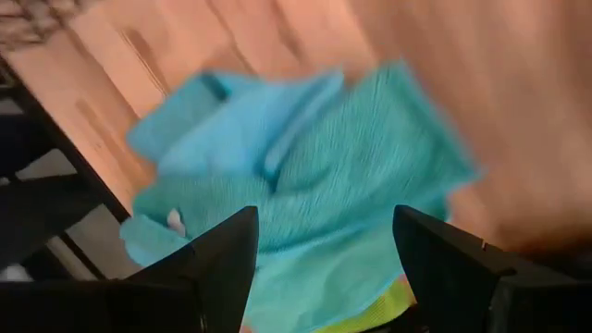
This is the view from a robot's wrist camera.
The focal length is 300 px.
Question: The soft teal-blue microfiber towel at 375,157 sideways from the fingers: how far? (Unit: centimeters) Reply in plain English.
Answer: Roughly 3.8 centimeters to the right for the soft teal-blue microfiber towel at 375,157.

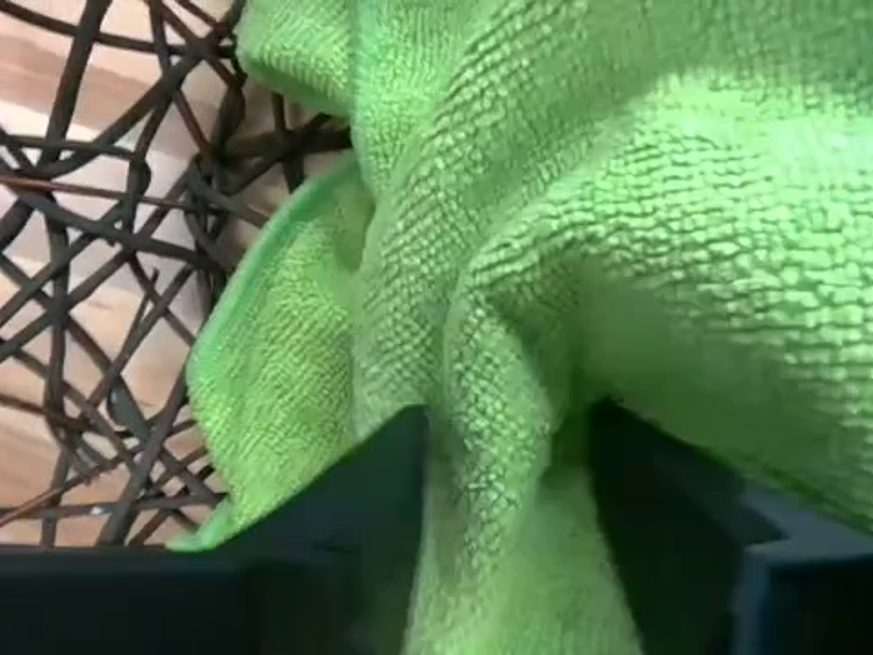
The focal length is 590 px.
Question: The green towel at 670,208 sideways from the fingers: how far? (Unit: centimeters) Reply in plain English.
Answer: Roughly 1.5 centimeters to the right for the green towel.

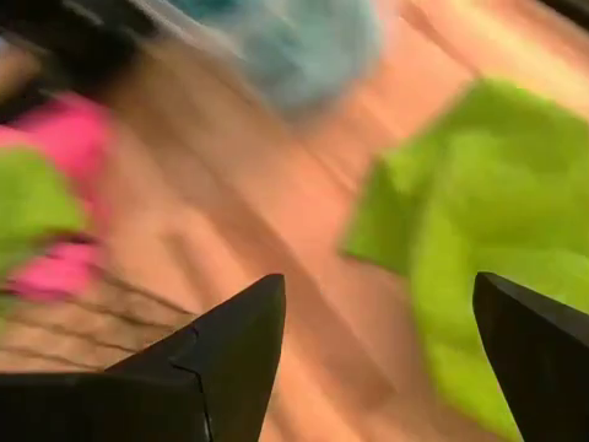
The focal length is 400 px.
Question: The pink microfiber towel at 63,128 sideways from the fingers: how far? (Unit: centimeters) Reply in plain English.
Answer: Roughly 30.5 centimeters to the left for the pink microfiber towel at 63,128.

